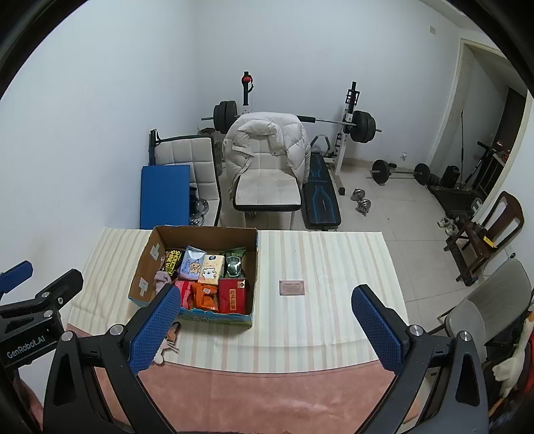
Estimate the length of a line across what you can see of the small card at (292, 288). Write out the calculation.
Real span ≈ 7.3 cm
Edges: (279, 288), (304, 288)
Span in the image = 304 - 279 = 25 px
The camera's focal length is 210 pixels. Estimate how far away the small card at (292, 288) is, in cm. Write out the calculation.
Depth = focal length × real span / span in the image = 210 × 7.3 / 25 = 61.3 cm
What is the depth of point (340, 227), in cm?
164.9
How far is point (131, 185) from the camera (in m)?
0.88
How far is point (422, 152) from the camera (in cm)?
203.4
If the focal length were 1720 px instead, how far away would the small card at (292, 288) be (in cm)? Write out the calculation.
Depth = focal length × real span / span in the image = 1720 × 7.3 / 25 = 502.2 cm
